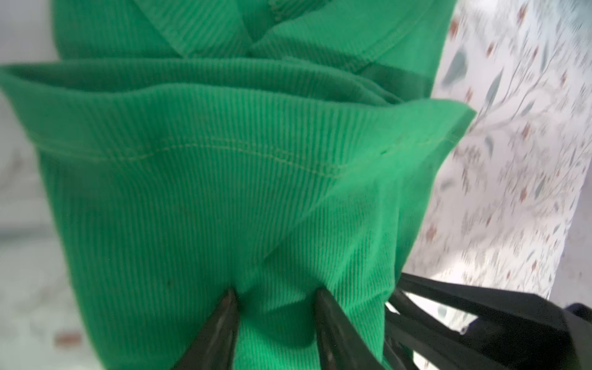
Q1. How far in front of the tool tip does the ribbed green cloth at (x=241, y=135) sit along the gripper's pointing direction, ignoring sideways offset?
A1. The ribbed green cloth at (x=241, y=135) is 8 millimeters ahead.

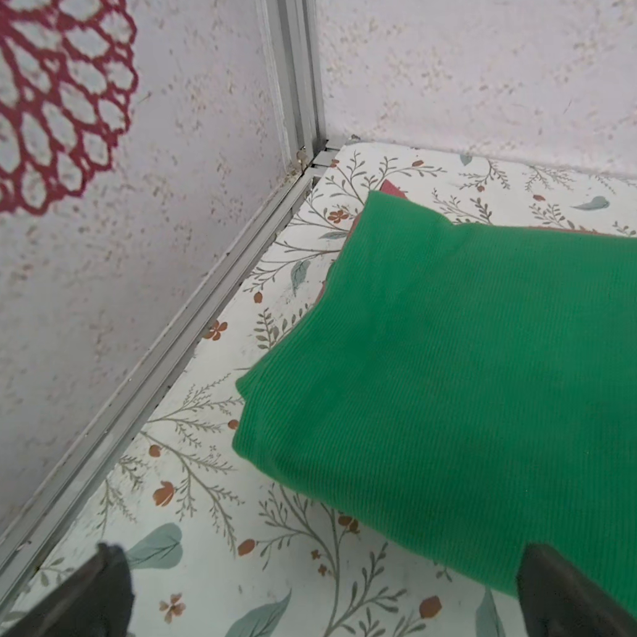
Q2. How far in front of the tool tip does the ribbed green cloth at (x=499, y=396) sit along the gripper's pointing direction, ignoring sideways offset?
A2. The ribbed green cloth at (x=499, y=396) is 71 millimeters ahead.

